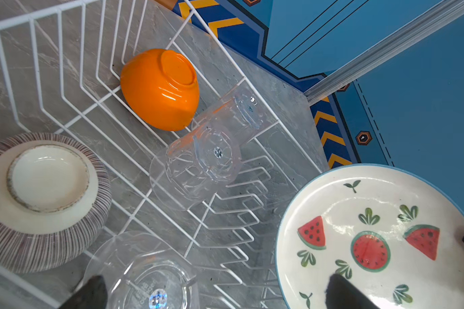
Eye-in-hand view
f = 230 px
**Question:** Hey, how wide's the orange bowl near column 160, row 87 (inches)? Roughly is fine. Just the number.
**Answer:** 4

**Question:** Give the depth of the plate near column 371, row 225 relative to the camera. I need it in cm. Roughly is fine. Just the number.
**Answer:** 27

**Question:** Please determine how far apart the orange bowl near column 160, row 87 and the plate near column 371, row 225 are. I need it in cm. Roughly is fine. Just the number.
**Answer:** 30

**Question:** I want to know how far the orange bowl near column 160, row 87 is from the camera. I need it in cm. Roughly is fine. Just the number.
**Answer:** 28

